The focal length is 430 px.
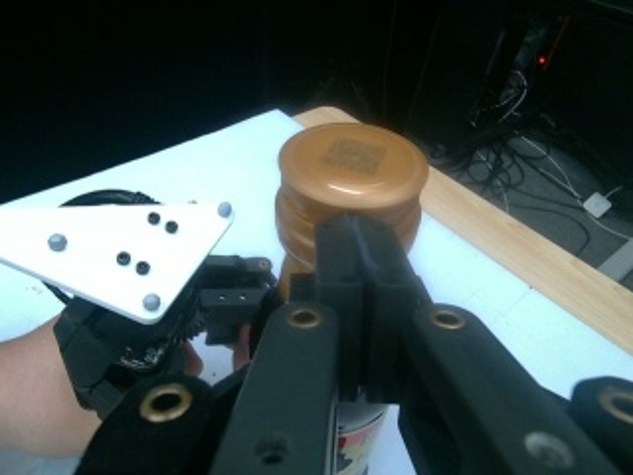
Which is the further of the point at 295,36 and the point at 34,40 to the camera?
the point at 295,36

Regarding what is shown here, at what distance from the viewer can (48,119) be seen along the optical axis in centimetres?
82.1

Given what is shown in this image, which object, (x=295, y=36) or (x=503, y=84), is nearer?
(x=295, y=36)

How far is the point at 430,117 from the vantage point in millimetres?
1538

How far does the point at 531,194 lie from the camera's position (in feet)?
5.304

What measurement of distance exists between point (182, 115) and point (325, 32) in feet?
1.700

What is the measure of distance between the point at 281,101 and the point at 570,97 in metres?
1.151

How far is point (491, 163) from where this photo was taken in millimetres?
1748

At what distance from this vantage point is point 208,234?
0.164 m

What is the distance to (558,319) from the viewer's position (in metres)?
0.377

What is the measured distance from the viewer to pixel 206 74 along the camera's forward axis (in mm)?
1031

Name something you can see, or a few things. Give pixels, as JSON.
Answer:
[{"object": "cap", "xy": [353, 179]}]

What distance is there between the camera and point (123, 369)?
0.537 ft

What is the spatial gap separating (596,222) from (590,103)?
0.441m

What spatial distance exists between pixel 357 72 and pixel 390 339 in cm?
153.7

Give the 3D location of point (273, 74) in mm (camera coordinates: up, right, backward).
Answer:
(454, -118, -1195)

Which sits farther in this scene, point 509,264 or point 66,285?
point 509,264

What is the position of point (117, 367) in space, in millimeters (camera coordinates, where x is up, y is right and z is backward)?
(-49, -76, -163)
